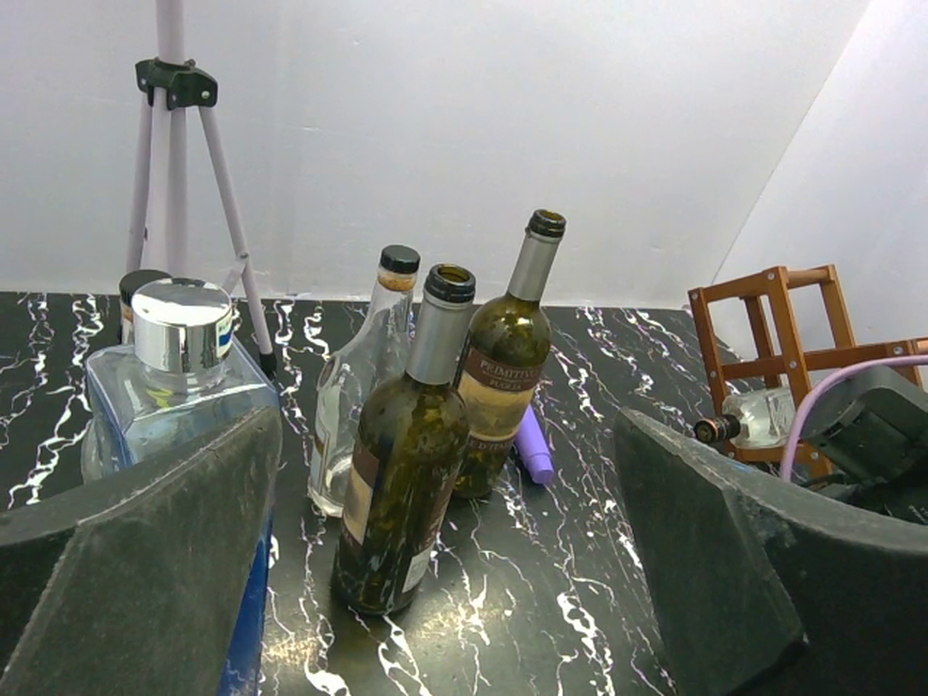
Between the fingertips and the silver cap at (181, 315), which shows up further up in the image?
The silver cap at (181, 315) is further up in the image.
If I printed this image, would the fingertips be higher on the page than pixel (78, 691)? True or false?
True.
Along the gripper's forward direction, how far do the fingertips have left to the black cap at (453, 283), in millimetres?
Still 147 millimetres.
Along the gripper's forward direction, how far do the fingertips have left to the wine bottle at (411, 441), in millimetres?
Still 103 millimetres.
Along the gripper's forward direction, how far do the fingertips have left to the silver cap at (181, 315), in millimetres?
Still 58 millimetres.
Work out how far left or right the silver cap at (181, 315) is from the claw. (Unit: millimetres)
My estimate is 96 millimetres to the left.
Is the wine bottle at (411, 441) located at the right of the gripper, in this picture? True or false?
false
